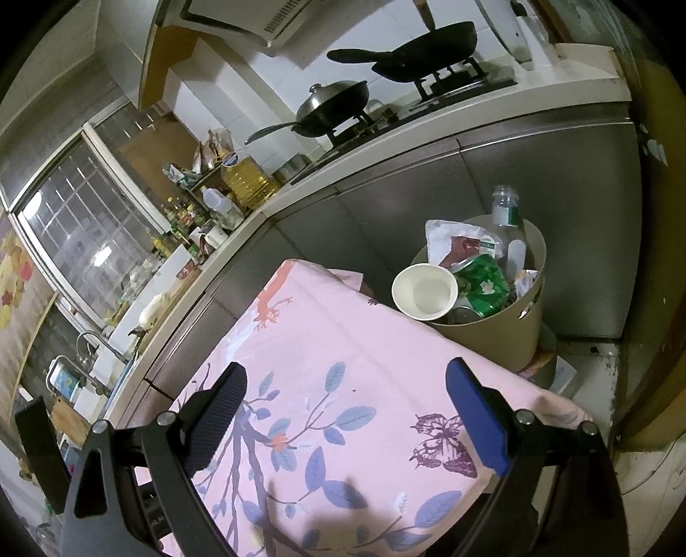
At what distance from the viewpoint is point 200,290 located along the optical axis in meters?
0.79

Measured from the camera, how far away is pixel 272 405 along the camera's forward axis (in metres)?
0.33

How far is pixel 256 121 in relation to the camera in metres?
1.10

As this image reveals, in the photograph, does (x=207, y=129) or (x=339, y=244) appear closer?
(x=339, y=244)

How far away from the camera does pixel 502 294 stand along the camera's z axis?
263 mm

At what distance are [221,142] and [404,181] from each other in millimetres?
1047

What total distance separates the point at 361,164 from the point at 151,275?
1179 millimetres

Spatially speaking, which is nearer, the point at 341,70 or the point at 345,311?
the point at 345,311

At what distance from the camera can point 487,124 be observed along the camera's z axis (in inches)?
13.05

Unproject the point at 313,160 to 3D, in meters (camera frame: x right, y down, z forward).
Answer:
(-0.150, -0.645, 1.163)

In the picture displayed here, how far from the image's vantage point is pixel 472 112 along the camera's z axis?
32.4cm

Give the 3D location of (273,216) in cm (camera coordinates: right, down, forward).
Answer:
(-26.7, -29.1, 94.3)

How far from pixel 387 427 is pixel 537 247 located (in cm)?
29.5

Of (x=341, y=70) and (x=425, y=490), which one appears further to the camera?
(x=341, y=70)

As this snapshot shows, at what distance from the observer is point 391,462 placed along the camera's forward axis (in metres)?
0.20

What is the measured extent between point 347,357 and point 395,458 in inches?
5.54

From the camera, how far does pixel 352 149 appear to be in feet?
2.00

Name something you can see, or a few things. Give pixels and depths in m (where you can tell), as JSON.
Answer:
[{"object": "tan bin", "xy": [509, 330], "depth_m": 0.264}, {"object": "white paper cup", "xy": [424, 292], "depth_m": 0.305}, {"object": "white wrapper", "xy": [446, 239], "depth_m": 0.393}, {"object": "crushed green can", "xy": [482, 284], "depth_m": 0.281}, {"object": "clear plastic bottle", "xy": [507, 226]}]
